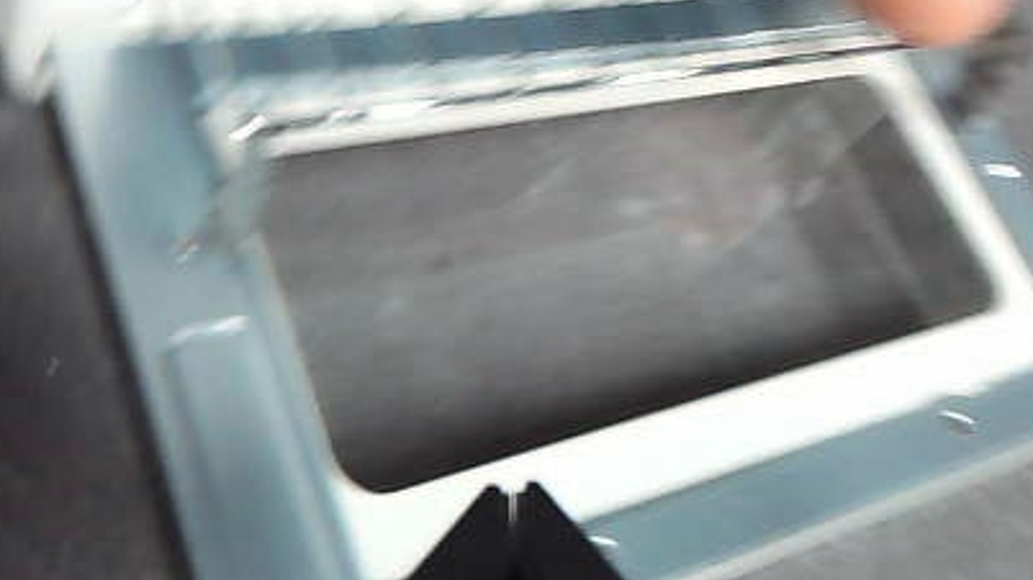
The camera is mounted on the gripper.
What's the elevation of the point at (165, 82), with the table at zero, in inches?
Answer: approximately 1.4 inches
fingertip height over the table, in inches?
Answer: approximately 6.5 inches
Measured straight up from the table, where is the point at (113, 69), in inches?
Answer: approximately 1.4 inches
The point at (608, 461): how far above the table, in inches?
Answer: approximately 1.5 inches
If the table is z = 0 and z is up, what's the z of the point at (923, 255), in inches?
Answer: approximately 0.0 inches
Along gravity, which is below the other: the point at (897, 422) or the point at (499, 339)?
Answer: the point at (499, 339)
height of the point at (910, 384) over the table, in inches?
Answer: approximately 1.5 inches
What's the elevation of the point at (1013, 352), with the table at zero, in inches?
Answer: approximately 1.5 inches
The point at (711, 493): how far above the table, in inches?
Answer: approximately 1.6 inches
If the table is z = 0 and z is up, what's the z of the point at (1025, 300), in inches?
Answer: approximately 1.3 inches
